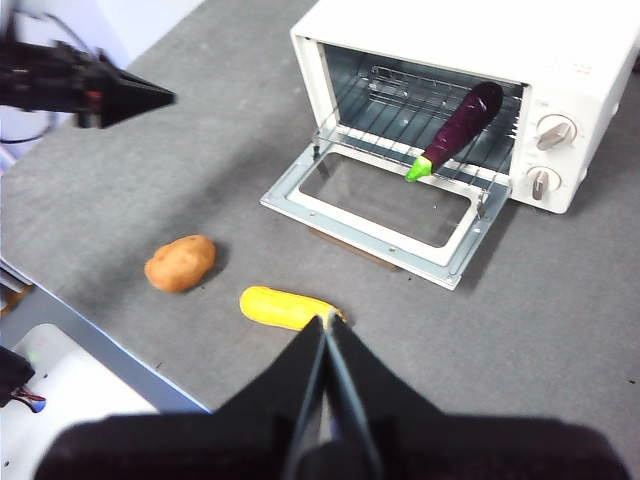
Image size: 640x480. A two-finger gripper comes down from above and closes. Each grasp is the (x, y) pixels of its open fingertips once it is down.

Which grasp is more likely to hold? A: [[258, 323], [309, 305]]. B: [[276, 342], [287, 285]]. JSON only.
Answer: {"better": "B", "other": "too_narrow"}

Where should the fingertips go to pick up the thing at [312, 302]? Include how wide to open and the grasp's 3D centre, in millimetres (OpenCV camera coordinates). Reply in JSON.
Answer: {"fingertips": [[271, 343], [293, 286]], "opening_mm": 78, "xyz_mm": [-56, 94, 561]}

